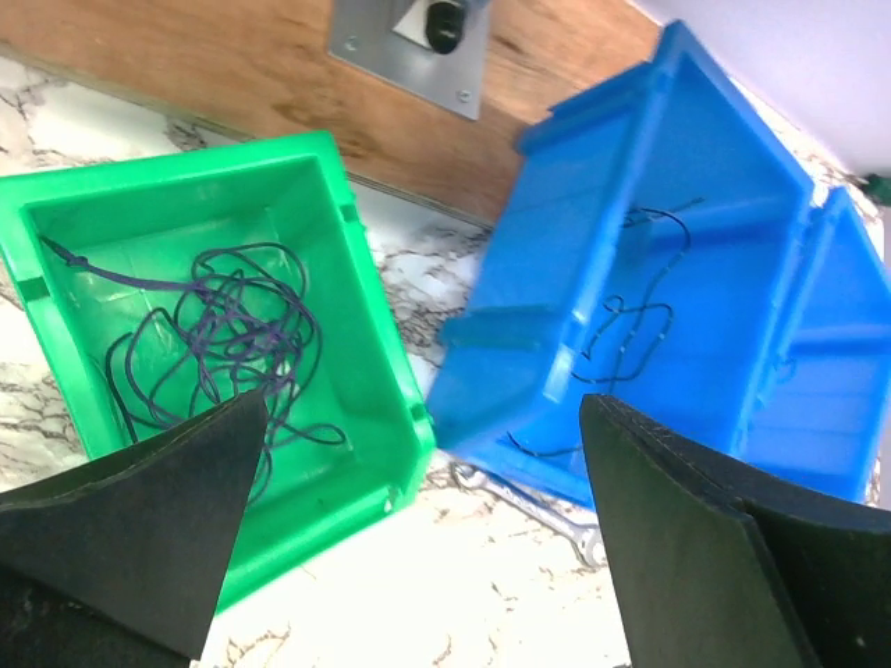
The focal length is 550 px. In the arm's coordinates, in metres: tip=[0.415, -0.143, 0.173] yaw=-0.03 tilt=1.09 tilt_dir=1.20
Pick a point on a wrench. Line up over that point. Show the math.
Wrench: pixel (586, 536)
Where the gripper would land: (275, 406)
Error right in the image ≈ 0.223 m
Error up in the image ≈ -0.093 m
Image right, in the arm's axes = (cos(yaw), sin(yaw)) = (cos(-0.03), sin(-0.03)) = (1.000, -0.030)
Image up, in the arm's axes = (-sin(yaw), cos(yaw)) = (0.030, 1.000)
Move = error right × image right + error up × image up = 0.223 × (1.000, -0.030) + (-0.093) × (0.030, 1.000) = (0.220, -0.100) m
Goal = tip + move = (0.415, -0.143) + (0.220, -0.100) = (0.635, -0.243) m
Length of the move = √(0.220² + (-0.100)²) = 0.242 m
Lined up to begin with (within 0.02 m)? 0.242 ≥ 0.02, so no
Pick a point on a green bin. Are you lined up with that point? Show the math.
Green bin: pixel (141, 216)
Where the gripper would land: (275, 406)
Error right in the image ≈ -0.066 m
Error up in the image ≈ 0.076 m
Image right, in the arm's axes = (cos(yaw), sin(yaw)) = (cos(-0.03), sin(-0.03)) = (1.000, -0.030)
Image up, in the arm's axes = (-sin(yaw), cos(yaw)) = (0.030, 1.000)
Move = error right × image right + error up × image up = -0.066 × (1.000, -0.030) + 0.076 × (0.030, 1.000) = (-0.064, 0.078) m
Goal = tip + move = (0.415, -0.143) + (-0.064, 0.078) = (0.351, -0.065) m
Length of the move = √((-0.064)² + 0.078²) = 0.101 m
Lined up (within 0.02 m)? 0.101 ≥ 0.02, so no
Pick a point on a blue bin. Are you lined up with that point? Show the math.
Blue bin: pixel (657, 209)
Where the gripper would land: (275, 406)
Error right in the image ≈ 0.257 m
Error up in the image ≈ 0.141 m
Image right, in the arm's axes = (cos(yaw), sin(yaw)) = (cos(-0.03), sin(-0.03)) = (1.000, -0.030)
Image up, in the arm's axes = (-sin(yaw), cos(yaw)) = (0.030, 1.000)
Move = error right × image right + error up × image up = 0.257 × (1.000, -0.030) + 0.141 × (0.030, 1.000) = (0.261, 0.133) m
Goal = tip + move = (0.415, -0.143) + (0.261, 0.133) = (0.676, -0.010) m
Length of the move = √(0.261² + 0.133²) = 0.293 m
Lined up (within 0.02 m)? 0.293 ≥ 0.02, so no
